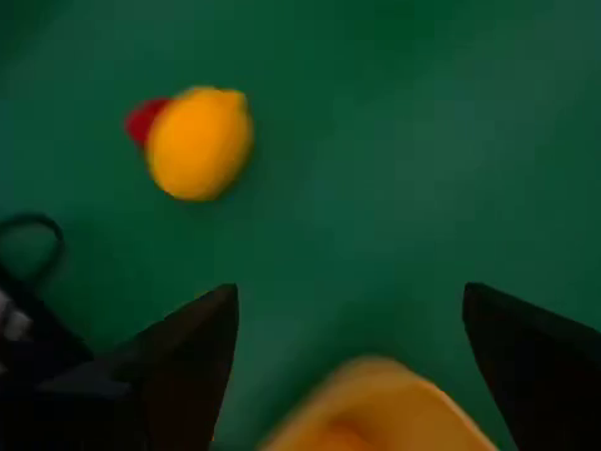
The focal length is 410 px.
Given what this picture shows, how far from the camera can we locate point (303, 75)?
270 mm

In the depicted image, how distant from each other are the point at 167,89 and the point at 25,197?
121 mm

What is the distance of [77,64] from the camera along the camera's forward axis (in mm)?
277

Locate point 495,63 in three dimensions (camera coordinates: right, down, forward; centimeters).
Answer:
(12.9, -10.8, 26.3)

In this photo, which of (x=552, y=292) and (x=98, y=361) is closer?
(x=98, y=361)

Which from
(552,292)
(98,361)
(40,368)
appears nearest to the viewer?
(98,361)

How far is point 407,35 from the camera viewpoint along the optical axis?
266 mm

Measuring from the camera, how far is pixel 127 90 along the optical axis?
10.85 inches

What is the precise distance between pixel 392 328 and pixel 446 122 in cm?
14.2

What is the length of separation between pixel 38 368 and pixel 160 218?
0.359ft

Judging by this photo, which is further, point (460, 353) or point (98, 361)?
point (460, 353)

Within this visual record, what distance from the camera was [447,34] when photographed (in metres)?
0.265

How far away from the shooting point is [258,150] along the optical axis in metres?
0.272

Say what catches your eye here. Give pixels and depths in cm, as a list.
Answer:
- lemon (200, 142): 22.9 cm

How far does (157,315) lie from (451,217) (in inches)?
8.17

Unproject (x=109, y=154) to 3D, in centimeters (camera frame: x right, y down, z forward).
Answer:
(-12.8, -4.7, 27.7)

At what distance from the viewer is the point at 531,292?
0.263m

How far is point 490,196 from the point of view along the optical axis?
264 millimetres
